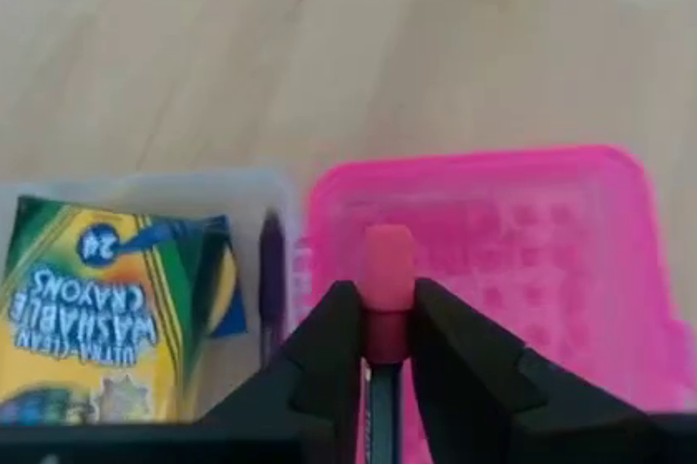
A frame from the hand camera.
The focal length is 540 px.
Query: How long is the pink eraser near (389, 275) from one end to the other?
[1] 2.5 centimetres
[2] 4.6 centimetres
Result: [1] 2.5 centimetres
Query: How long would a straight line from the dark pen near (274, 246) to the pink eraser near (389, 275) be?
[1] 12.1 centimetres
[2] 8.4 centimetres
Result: [1] 12.1 centimetres
